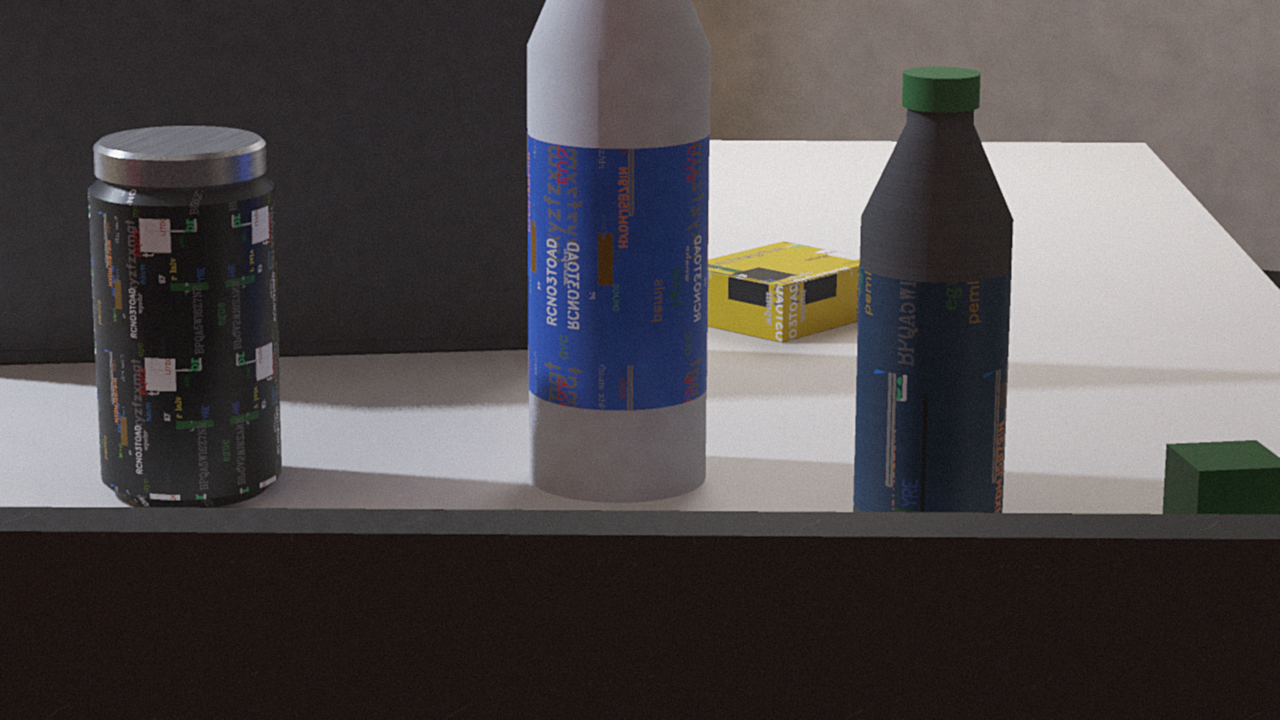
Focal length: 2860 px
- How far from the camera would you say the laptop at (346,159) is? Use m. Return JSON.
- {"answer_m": 1.38}
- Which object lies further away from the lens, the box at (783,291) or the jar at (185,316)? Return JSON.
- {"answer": "box"}
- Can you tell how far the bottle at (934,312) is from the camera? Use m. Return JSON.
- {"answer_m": 1.10}
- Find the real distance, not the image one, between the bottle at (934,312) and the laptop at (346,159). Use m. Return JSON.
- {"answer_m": 0.39}
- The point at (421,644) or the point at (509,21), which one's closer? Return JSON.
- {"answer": "point at (421,644)"}
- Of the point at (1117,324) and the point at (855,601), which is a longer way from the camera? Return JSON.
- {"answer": "point at (1117,324)"}
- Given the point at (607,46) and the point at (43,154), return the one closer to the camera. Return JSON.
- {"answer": "point at (607,46)"}
